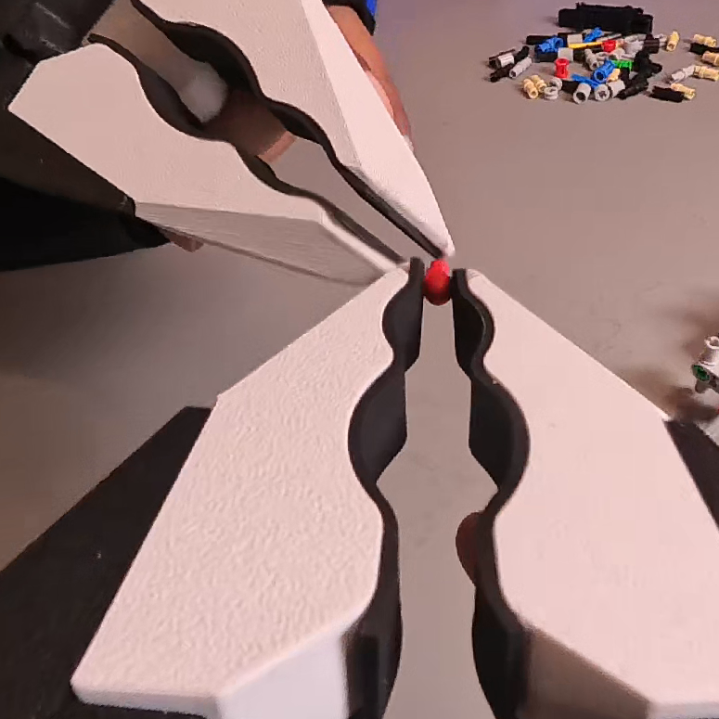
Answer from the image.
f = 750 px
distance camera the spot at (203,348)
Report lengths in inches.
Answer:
11.9 inches.
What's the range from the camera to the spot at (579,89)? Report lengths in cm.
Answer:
36.7 centimetres.
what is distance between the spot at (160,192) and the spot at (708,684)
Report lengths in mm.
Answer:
141 millimetres.
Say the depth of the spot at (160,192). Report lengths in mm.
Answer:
165 millimetres.
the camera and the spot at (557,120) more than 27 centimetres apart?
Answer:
Yes.
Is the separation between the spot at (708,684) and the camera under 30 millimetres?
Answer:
No.
